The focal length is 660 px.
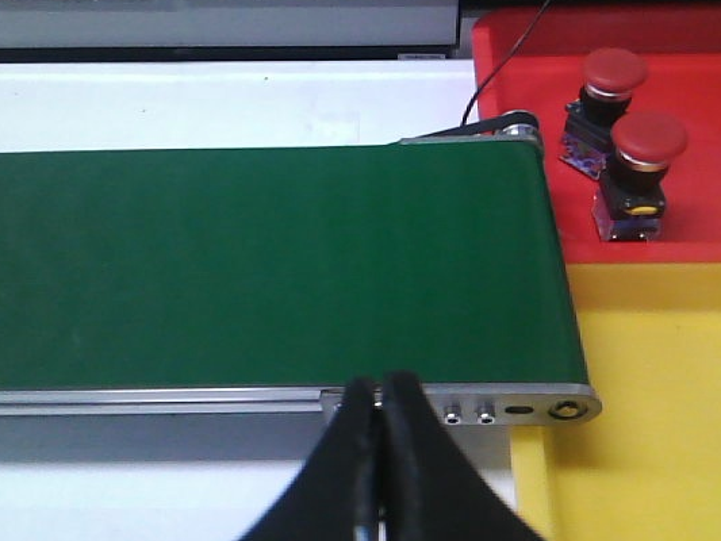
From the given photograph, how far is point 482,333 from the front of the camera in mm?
288

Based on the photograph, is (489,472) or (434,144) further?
(434,144)

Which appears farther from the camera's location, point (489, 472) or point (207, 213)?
point (207, 213)

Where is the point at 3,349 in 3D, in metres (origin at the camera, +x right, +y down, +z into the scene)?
(-0.156, 0.034, 0.299)

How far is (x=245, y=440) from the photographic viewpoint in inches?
13.41

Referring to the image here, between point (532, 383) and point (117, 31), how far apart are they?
45.1 cm

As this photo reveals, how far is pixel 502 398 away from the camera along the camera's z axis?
271 mm

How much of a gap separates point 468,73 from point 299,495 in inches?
19.17

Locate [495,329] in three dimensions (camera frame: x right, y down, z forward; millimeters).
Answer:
(59, 25, 288)

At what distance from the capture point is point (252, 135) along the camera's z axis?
0.488 metres

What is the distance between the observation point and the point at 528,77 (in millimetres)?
510

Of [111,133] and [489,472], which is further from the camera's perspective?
[111,133]

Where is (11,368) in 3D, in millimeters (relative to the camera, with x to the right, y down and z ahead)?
(-149, 42, 293)

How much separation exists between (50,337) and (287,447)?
0.398 ft

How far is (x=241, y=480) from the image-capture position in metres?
0.328

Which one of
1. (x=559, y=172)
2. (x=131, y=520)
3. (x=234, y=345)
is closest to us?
(x=234, y=345)

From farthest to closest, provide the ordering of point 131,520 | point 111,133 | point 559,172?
point 111,133 → point 559,172 → point 131,520

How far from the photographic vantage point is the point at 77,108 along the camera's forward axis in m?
0.521

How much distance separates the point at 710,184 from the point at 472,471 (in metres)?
0.412

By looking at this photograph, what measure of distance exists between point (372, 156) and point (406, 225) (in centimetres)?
5.3

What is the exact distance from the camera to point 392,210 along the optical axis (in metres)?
0.336

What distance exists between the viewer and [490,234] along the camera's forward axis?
0.322 m

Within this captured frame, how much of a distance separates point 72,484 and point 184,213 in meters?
0.142
